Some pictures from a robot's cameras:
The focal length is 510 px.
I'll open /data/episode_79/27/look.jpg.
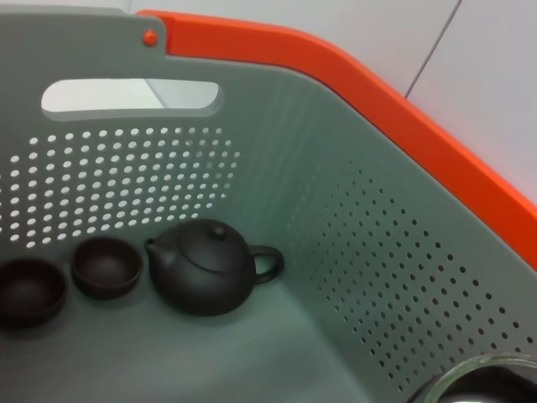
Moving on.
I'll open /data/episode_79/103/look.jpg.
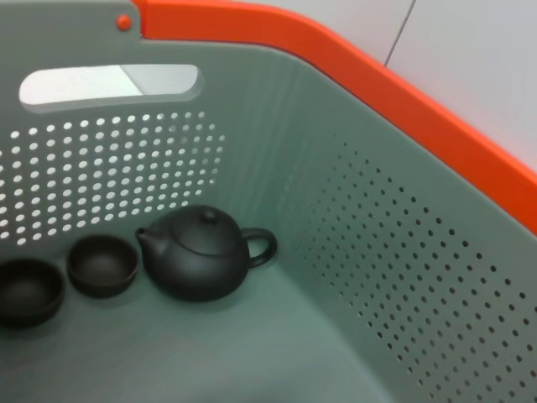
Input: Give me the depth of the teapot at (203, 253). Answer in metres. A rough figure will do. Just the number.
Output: 0.35
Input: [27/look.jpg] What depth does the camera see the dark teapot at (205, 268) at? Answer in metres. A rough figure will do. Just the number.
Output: 0.35
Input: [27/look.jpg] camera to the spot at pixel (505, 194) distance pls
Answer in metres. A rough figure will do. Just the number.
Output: 0.27
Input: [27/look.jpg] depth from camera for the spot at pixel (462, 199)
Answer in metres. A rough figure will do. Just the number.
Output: 0.29
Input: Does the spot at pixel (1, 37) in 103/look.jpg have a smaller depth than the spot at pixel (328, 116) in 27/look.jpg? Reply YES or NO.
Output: YES
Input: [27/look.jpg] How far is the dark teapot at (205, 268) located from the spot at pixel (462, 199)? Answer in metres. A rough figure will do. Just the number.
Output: 0.17
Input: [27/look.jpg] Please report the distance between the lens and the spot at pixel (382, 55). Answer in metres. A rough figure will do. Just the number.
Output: 0.35
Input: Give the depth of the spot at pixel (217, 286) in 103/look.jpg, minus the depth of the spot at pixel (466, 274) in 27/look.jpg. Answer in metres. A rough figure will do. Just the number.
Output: 0.06
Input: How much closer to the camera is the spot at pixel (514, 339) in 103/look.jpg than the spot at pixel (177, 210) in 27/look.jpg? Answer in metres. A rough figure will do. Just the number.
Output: 0.10
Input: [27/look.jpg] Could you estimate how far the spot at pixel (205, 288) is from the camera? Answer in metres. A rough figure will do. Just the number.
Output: 0.35
